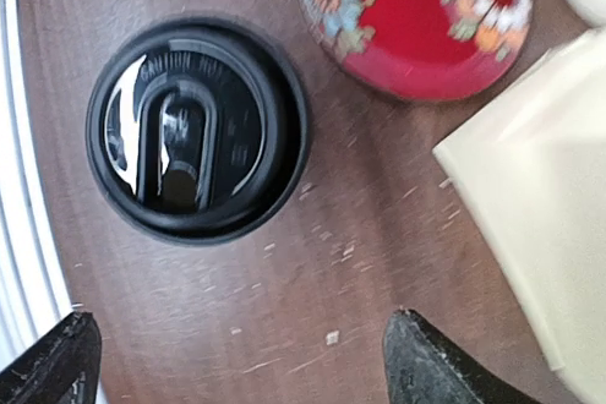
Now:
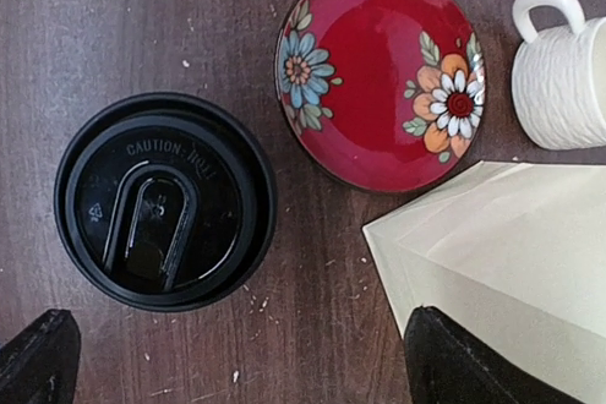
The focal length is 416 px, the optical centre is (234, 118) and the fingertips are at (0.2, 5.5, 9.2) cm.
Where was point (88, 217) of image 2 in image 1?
[115, 152]
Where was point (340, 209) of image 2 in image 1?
[407, 134]
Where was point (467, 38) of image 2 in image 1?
out of view
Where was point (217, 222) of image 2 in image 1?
[241, 127]
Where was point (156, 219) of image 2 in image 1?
[181, 140]
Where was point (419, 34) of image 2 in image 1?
out of view
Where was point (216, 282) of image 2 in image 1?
[251, 191]
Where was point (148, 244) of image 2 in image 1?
[179, 168]
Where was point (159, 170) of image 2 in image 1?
[174, 87]
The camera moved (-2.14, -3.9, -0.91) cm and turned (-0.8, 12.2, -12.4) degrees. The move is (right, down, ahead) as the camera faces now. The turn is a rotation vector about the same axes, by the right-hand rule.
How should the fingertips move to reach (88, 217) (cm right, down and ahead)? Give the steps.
Same point in image 1: (115, 152)
Lens distortion: small
Corrected for the turn = (115, 152) rotated by (0.8, -12.2, 12.4) degrees = (8, 110)
Parallax in y = 110 - 217 = -107 px
Pixels from centre = 110 - 118 = -8 px
Depth = (focal length * move down - pixels from centre * move ahead) / parallax = (416 * (-3.9) - (-8) * (-0.91)) / (-107) = (-1622.4 - 7.28) / (-107) = -1629.68 / (-107) = 15.2 cm
Right of the camera ~ -5.7 cm
Down from the camera ~ 3.9 cm
From the fingertips = (right, down, depth) - fingertips = (-5.7, 3.9, 15.2) - (0.2, 5.5, 9.2) = (-5.9, -1.6, 6.0) cm
Would closing now pinch that exact spot? no
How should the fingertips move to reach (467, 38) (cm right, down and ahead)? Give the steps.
Same point in image 1: out of view, so can't triangulate
Estimated depth ~ 26.8 cm
Right of the camera ~ 17.0 cm
Down from the camera ~ -5.8 cm
From the fingertips = (right, down, depth) - fingertips = (17.0, -5.8, 26.8) - (0.2, 5.5, 9.2) = (16.8, -11.3, 17.6) cm
Would closing now pinch that exact spot? no
